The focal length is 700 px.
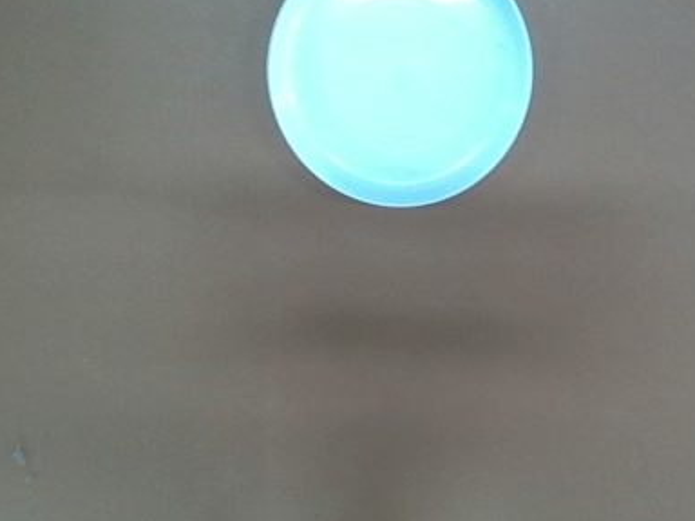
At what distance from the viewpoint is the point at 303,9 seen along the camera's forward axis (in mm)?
504

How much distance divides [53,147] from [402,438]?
0.36 m

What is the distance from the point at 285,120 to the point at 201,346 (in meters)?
0.20

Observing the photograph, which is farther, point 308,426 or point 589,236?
point 308,426

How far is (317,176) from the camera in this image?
54.1 cm

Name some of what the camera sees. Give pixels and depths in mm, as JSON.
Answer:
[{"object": "plate", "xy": [400, 67], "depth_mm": 513}]

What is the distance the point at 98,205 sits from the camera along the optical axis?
559mm

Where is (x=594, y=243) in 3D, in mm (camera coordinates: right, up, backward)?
(195, 14, -540)

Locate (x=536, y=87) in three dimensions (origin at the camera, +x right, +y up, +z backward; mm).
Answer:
(140, 127, -512)

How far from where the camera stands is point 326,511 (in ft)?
2.04

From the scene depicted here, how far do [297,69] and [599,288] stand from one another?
28.8cm

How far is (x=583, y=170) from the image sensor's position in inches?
20.68

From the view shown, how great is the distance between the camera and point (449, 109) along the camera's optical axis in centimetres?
51.8

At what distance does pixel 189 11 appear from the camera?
1.692 ft

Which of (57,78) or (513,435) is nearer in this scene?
(57,78)

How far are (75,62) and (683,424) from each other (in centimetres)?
56.6

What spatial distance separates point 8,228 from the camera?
569 mm
